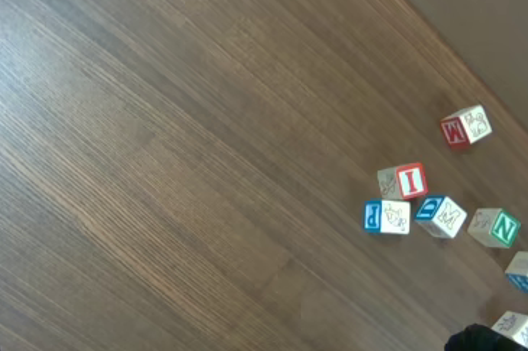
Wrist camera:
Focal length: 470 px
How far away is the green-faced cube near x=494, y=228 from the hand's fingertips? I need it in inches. 17.7 inches
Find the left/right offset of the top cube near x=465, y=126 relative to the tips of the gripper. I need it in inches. right 9.0 inches
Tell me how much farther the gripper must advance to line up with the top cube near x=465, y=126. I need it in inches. 14.5 inches
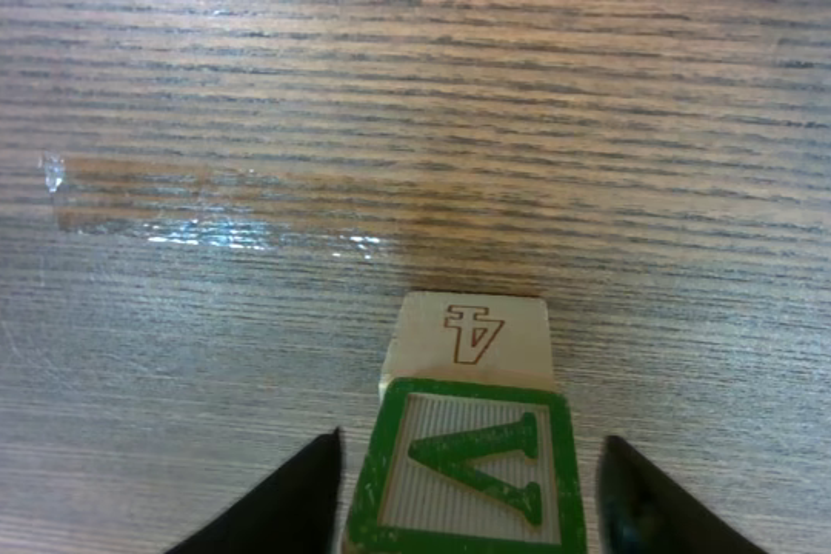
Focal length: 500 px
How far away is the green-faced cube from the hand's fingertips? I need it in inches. 1.2 inches
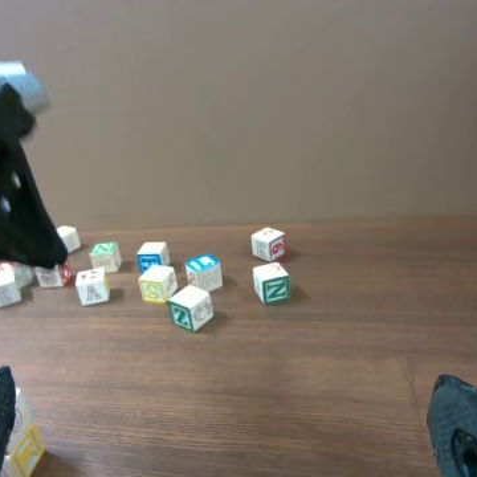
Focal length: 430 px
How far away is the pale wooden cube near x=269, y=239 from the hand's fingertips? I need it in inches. 16.9 inches
